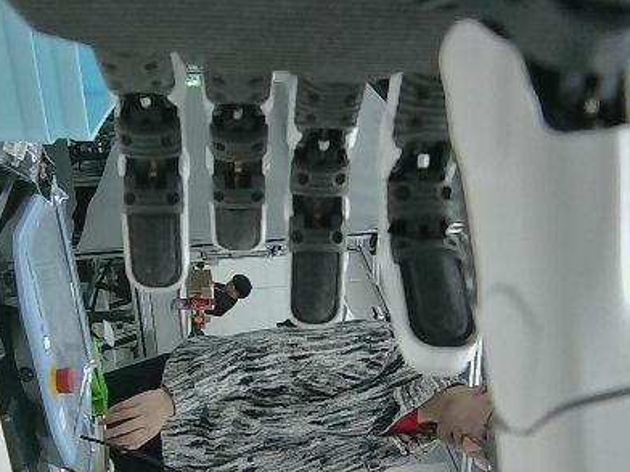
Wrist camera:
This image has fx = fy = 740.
the depth at pixel x=613, y=315, in millimetres? 78 mm
the depth at pixel x=474, y=190, in millimetres? 82 mm
the depth at pixel x=341, y=145, in millimetres? 196 mm
the depth at pixel x=65, y=312, in millimetres? 890 mm
the depth at pixel x=431, y=292, in millimetres? 160 mm
